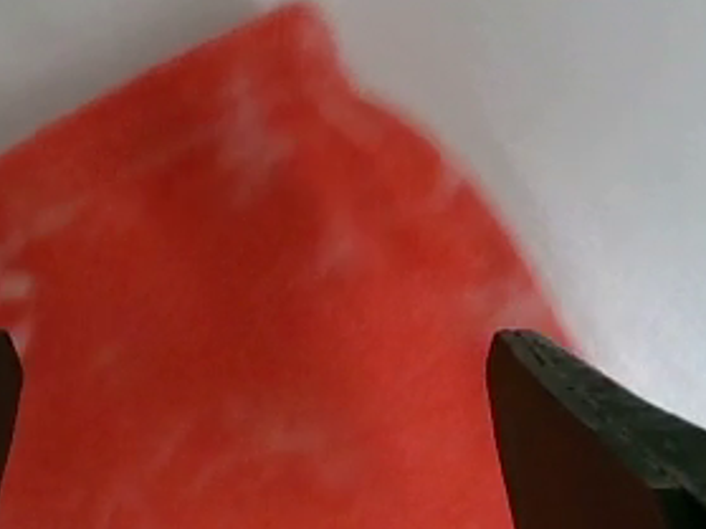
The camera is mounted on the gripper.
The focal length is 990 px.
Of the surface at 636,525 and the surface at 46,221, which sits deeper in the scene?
The farther one is the surface at 46,221.
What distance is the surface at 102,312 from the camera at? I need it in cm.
Looks like 22.2 centimeters.
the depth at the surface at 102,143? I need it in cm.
It's 21.9 centimeters away.
